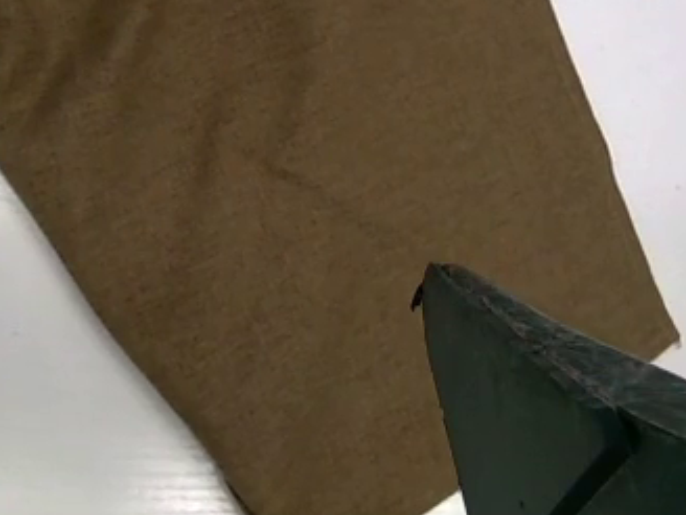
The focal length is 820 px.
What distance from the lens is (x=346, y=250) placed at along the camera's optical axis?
36.8cm

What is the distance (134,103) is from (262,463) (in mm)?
159

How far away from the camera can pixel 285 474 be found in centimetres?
35.6

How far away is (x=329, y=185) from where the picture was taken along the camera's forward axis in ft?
1.189

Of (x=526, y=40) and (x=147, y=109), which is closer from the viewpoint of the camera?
(x=147, y=109)

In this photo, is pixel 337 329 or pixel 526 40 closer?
pixel 337 329

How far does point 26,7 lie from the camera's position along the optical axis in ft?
0.959

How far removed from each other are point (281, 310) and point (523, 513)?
25.2 cm

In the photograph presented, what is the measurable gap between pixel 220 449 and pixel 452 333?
8.90 inches

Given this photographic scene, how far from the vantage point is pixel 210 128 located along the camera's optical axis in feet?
1.110

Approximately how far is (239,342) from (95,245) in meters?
0.073

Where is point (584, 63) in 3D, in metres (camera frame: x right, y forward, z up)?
(0.121, 0.426, 0.098)

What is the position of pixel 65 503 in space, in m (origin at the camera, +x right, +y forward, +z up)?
(-0.111, 0.323, -0.098)

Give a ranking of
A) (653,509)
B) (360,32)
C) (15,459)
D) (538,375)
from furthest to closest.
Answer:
1. (360,32)
2. (15,459)
3. (538,375)
4. (653,509)

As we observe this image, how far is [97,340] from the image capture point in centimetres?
32.6

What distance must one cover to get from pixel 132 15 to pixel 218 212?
0.088 metres

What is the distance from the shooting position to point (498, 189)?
0.405 m

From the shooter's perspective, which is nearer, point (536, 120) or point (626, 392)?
point (626, 392)

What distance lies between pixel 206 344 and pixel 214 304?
0.017 meters

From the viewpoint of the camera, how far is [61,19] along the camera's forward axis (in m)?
0.303

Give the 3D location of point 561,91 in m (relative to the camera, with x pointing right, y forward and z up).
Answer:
(0.107, 0.418, 0.083)

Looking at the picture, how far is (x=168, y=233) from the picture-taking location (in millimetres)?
330

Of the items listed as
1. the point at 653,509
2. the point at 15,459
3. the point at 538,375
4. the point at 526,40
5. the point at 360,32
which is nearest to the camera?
the point at 653,509
